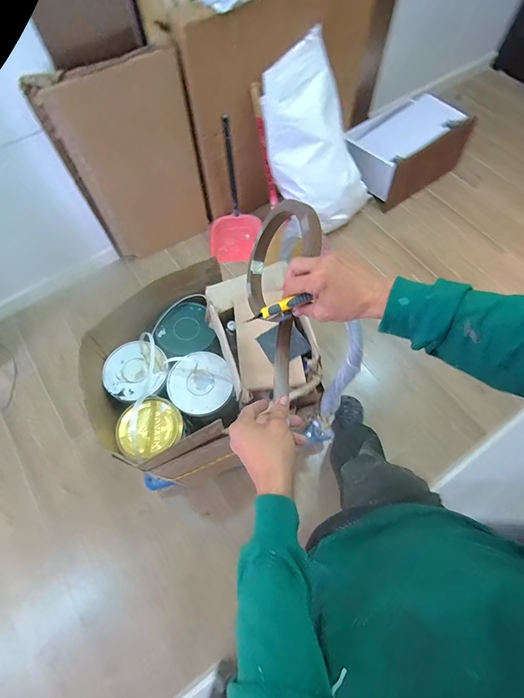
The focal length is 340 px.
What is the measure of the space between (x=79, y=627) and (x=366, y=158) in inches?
91.85

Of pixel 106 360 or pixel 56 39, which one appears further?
pixel 56 39

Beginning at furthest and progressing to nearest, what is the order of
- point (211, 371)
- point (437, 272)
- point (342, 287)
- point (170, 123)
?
point (437, 272)
point (170, 123)
point (211, 371)
point (342, 287)

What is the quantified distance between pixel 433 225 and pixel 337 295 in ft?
5.843

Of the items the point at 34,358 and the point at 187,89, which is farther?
the point at 34,358

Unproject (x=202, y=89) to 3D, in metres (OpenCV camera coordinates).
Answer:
(-0.223, -0.969, 1.335)

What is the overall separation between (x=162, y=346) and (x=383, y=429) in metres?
0.999

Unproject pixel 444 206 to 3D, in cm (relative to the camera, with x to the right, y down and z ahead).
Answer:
(100.6, -78.2, 195.8)

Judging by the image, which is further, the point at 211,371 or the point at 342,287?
the point at 211,371

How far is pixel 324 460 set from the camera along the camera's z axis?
137.1 cm

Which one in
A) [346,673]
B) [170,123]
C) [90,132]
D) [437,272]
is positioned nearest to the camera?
[346,673]

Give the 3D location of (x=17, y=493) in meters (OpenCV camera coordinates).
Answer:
(-0.958, 0.570, 1.314)

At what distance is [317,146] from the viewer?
1456 millimetres

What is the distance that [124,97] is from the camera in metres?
1.300

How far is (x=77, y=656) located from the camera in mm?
1102

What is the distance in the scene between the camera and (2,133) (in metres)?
1.310

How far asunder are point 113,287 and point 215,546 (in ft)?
4.314

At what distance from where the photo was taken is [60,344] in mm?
1698

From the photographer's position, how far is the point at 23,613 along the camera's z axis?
1156 millimetres

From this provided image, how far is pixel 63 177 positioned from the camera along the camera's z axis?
1460 mm

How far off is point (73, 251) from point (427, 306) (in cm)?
172.3

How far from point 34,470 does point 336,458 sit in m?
1.191

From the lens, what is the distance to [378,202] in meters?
1.905
